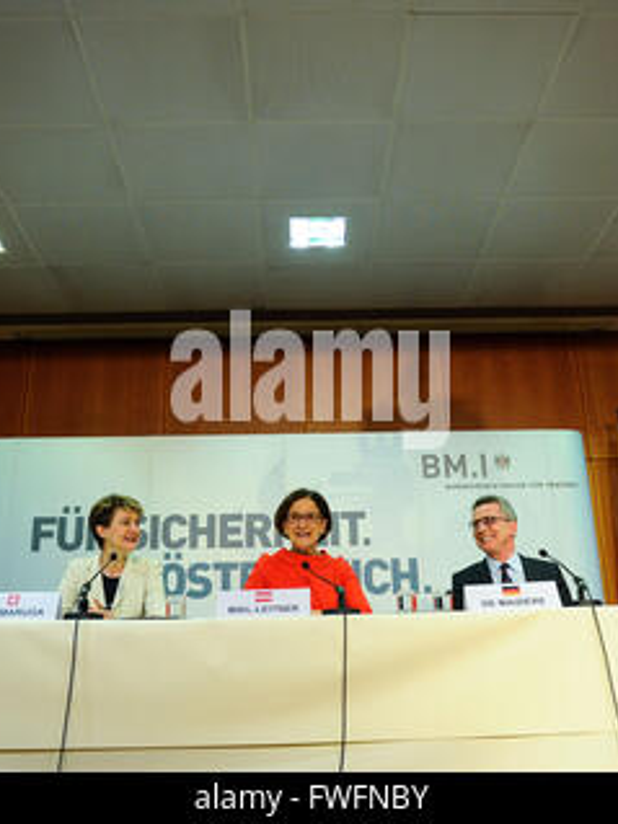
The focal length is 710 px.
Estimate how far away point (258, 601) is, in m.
2.033
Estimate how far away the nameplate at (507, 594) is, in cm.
203.7
